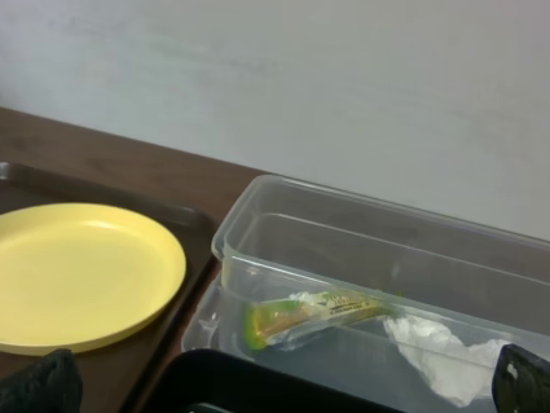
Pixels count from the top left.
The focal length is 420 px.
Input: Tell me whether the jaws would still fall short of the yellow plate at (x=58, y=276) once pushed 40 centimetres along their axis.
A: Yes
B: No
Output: B
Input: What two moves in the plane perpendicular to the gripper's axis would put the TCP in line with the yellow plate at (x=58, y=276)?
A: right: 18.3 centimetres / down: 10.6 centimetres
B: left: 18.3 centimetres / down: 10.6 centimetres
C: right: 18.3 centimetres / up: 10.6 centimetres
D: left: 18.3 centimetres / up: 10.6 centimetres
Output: B
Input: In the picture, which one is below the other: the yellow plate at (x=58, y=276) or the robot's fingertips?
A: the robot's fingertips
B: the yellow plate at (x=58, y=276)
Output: A
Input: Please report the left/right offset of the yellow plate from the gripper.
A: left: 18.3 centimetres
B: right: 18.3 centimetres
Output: A
